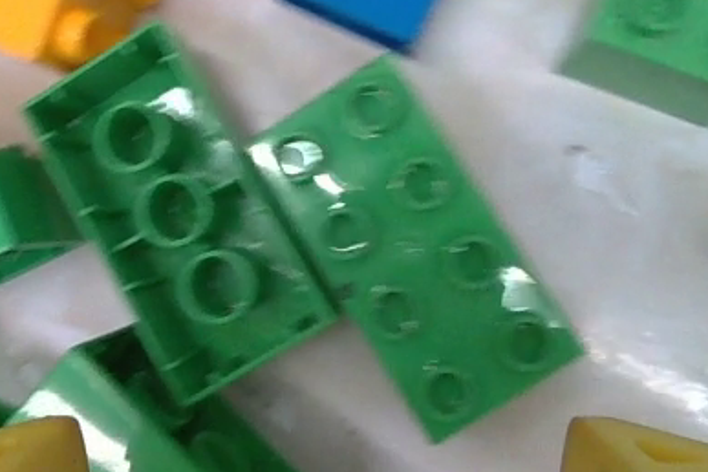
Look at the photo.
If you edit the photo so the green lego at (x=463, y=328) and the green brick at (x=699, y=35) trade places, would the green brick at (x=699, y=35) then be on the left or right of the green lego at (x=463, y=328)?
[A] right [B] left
B

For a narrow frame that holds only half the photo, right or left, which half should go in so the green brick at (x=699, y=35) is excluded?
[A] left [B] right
A

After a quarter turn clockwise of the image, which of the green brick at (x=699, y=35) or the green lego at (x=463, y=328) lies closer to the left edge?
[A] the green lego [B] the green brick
A

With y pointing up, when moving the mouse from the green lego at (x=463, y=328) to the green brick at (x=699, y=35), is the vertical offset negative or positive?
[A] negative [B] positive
B

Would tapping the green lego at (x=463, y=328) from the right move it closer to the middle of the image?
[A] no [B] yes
B

